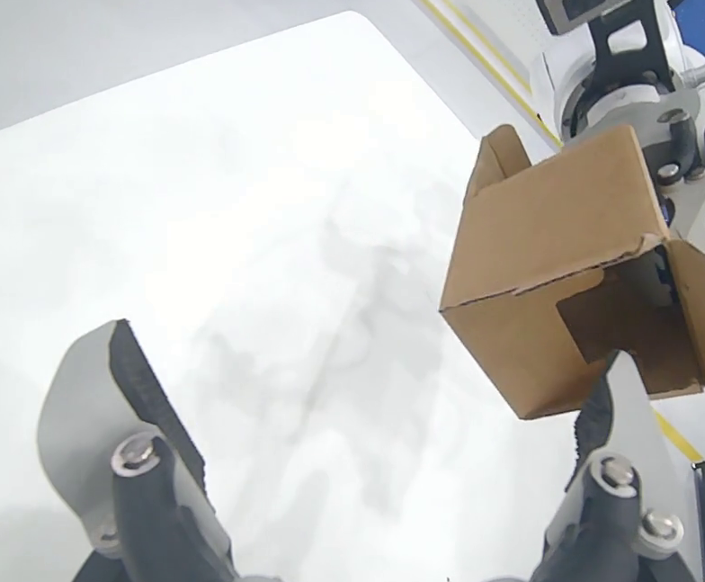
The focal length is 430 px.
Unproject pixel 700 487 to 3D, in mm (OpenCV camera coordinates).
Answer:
(1555, 870, 1679)

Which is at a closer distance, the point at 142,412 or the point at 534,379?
the point at 142,412

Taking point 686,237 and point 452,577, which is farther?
point 452,577

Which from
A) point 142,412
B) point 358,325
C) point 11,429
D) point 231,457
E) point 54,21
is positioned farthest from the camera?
point 54,21

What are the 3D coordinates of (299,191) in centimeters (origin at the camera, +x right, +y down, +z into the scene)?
(-4.5, -8.6, 38.9)

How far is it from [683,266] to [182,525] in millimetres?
145

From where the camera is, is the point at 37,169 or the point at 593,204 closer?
the point at 593,204

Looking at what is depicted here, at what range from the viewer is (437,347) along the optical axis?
0.395m

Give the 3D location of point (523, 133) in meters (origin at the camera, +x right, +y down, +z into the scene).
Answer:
(1.031, -0.949, 2.596)

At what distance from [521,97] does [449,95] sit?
826 millimetres

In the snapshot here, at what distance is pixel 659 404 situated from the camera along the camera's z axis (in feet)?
6.266

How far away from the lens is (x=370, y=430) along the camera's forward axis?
12.17 inches

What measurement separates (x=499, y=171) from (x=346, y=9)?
2.210 meters

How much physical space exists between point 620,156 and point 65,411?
186 millimetres

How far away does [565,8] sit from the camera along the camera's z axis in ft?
0.619

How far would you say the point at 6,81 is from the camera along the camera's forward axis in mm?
993

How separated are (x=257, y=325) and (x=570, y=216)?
0.707ft

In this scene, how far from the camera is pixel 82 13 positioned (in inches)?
47.66

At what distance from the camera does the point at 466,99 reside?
2.364 metres

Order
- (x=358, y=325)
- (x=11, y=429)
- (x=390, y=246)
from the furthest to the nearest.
1. (x=390, y=246)
2. (x=358, y=325)
3. (x=11, y=429)

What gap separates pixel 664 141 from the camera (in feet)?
0.632

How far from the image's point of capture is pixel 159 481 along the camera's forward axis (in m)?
0.071

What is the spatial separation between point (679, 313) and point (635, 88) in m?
0.138
